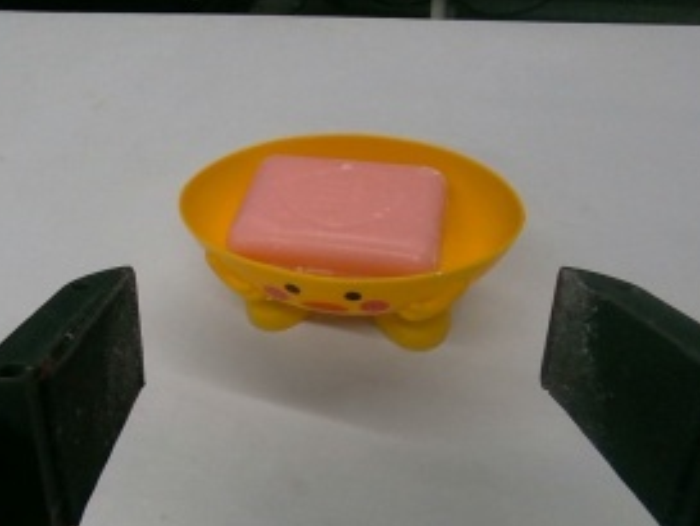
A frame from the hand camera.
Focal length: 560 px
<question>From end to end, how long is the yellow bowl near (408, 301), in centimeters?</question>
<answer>Taking its longest dimension, the yellow bowl near (408, 301) measures about 11.6 cm.</answer>
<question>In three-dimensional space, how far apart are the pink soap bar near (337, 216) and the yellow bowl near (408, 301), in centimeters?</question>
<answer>The segment joining the pink soap bar near (337, 216) and the yellow bowl near (408, 301) has a length of 4.0 cm.</answer>
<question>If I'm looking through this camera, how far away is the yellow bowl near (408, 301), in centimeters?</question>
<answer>In this image, the depth of the yellow bowl near (408, 301) is roughly 19.0 cm.</answer>
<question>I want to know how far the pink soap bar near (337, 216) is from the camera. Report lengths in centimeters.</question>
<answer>The camera sees the pink soap bar near (337, 216) at a depth of 20.1 cm.</answer>
